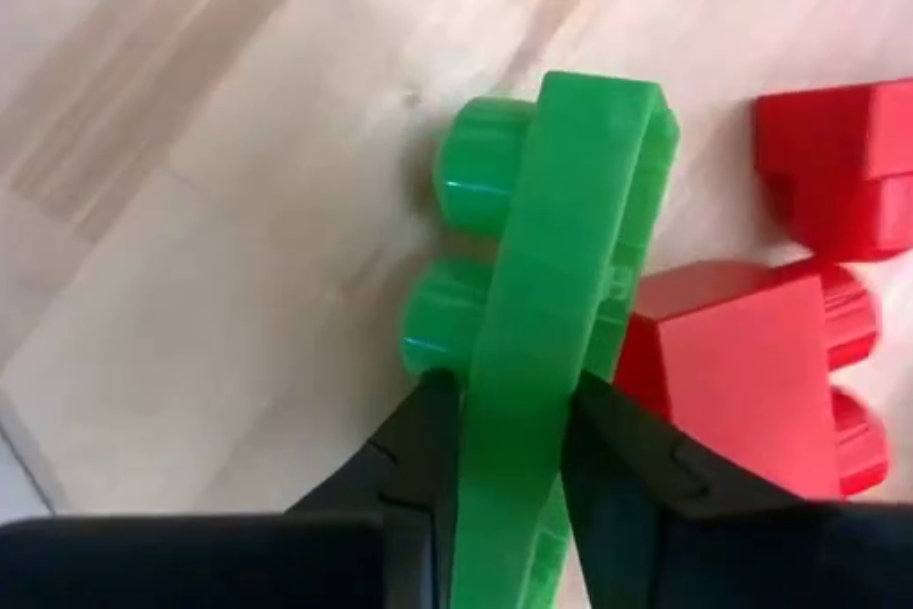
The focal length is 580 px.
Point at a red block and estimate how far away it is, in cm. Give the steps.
Location: (881, 154)
Edge pixels: (879, 82), (897, 253)
Apparent size = sqrt((897 - 879)**2 + (253 - 82)**2) = 172 px
Physical size ~ 3.4 cm
Distance = focal length * physical size / apparent size = 580 * 3.4 / 172 = 11.5 cm
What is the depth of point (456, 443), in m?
0.085
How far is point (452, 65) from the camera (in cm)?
12.5
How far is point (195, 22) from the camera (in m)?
0.113
